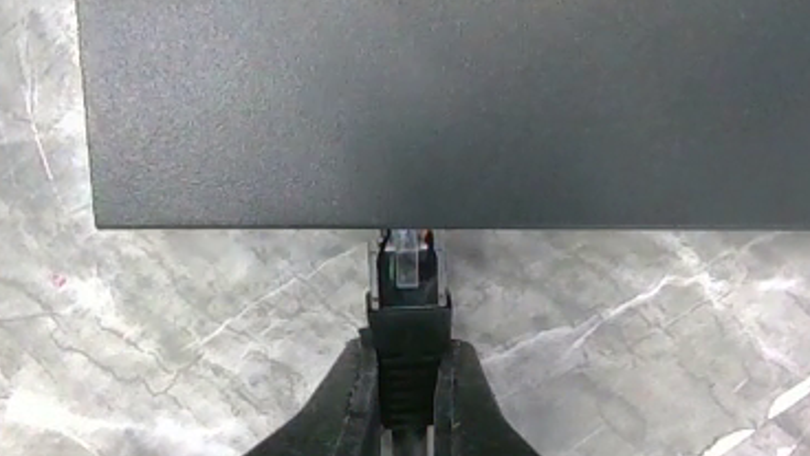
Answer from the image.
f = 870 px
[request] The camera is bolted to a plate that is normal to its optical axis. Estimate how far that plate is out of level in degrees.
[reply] About 12°.
